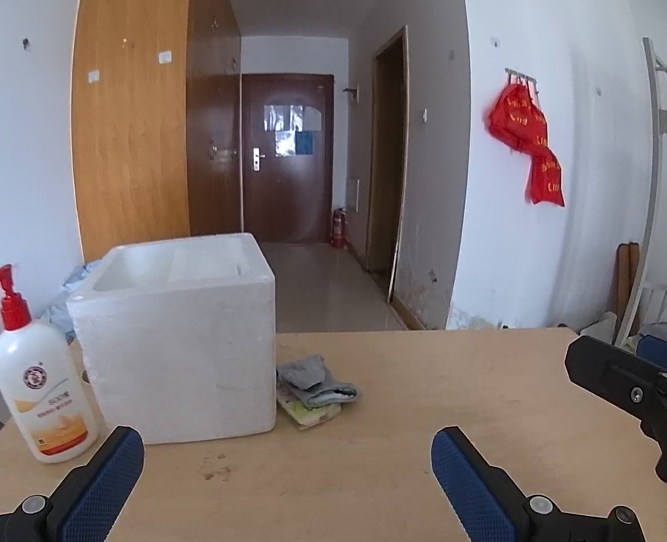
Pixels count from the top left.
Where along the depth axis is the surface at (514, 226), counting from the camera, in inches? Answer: Maybe 63.3 inches.
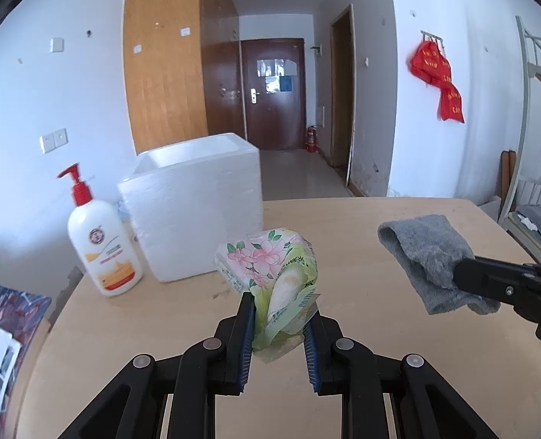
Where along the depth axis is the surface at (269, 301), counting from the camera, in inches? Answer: Maybe 4.2 inches.
